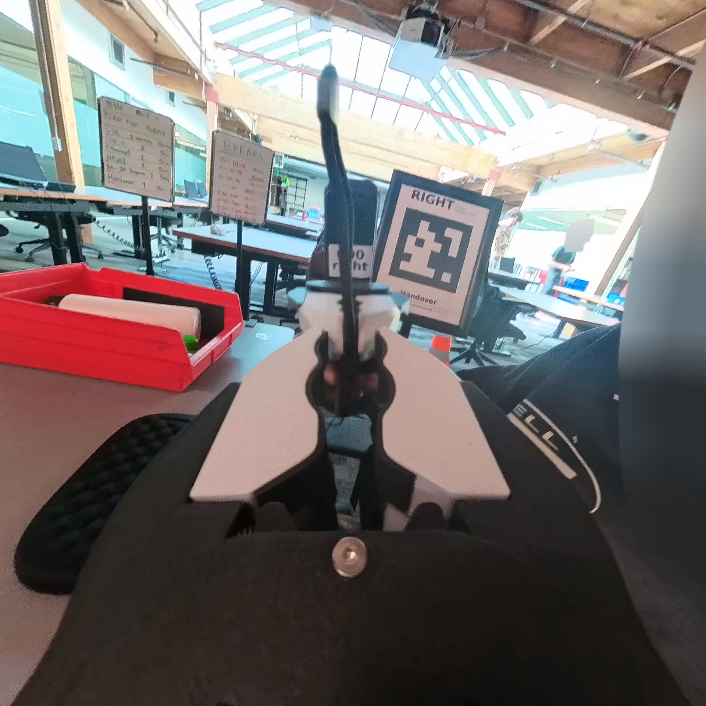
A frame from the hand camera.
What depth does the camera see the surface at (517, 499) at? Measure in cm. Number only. 6.2
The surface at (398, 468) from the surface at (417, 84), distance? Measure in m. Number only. 6.738
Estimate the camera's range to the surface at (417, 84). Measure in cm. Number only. 495.5
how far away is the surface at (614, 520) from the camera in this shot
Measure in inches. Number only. 8.6
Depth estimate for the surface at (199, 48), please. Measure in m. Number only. 4.851
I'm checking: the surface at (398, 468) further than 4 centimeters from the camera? yes
